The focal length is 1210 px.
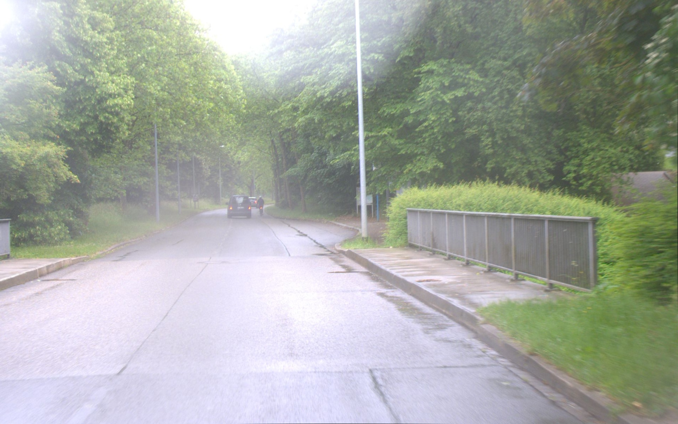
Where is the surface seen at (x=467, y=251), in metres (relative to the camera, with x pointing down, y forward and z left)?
(0.86, 23.72, -2.57)

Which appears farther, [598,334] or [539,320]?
[539,320]

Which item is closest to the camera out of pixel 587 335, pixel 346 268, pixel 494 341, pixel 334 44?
pixel 587 335

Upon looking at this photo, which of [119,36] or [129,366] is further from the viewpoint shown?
[119,36]

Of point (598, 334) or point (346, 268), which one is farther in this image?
point (346, 268)

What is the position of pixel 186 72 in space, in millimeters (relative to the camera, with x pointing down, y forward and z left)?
(-5648, 51032, 6340)

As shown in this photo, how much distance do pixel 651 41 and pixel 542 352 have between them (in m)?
3.49

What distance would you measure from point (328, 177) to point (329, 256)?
49.0m

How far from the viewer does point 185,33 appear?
173ft

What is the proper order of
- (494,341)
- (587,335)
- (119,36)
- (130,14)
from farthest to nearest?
(130,14) → (119,36) → (494,341) → (587,335)

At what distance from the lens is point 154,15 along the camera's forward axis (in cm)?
5013

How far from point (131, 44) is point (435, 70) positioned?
13185 mm

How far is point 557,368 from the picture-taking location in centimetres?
997

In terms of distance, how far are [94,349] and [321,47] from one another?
3242 centimetres

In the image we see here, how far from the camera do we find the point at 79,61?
42138mm

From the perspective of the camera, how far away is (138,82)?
4218 centimetres

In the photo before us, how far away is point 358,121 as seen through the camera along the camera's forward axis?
38.7 metres

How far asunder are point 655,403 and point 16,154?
83.9ft

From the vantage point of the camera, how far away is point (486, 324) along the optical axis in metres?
13.1

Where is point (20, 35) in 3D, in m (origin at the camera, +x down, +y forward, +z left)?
(-5.62, 39.84, 10.42)

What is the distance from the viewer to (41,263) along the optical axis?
1077 inches

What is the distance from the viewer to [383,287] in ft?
66.2

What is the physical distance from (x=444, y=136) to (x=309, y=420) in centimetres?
2874
